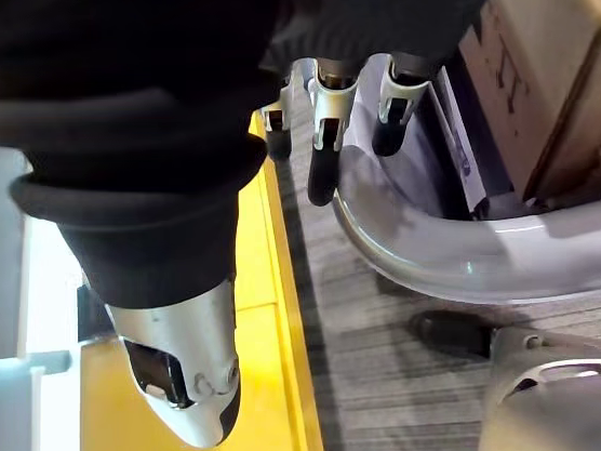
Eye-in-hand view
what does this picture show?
a close-up from a robot's wrist of black and silver robotic fingers by a pale plastic bin with a cardboard box in it, with a bright yellow surface to the left.

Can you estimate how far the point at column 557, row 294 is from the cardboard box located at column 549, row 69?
0.067 m.

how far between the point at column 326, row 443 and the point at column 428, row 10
0.684 m.

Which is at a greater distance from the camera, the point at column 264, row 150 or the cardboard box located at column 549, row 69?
The cardboard box located at column 549, row 69.

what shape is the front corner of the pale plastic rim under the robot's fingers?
rounded and curved

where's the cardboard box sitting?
in the pale plastic bin

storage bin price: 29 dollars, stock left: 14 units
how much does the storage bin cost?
29 dollars

